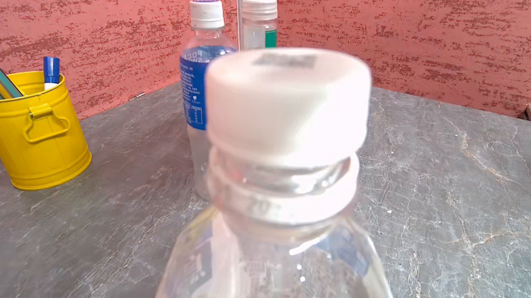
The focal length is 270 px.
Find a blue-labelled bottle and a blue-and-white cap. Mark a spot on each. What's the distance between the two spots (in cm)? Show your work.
Blue-labelled bottle: pixel (197, 82), depth: about 26.2 cm
Blue-and-white cap: pixel (206, 13), depth: about 25.0 cm
Gap across the image: about 5.8 cm
Depth gap = 26.2 - 25.0 = 1.2 cm
Straight-line distance = sqrt(gap across the image^2 + depth gap^2) = sqrt(5.8^2 + 1.2^2) = 5.9 cm
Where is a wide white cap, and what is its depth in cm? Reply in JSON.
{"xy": [259, 5], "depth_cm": 30.0}
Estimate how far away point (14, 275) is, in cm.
25.2
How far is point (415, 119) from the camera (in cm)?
52.3
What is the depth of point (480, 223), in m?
0.32
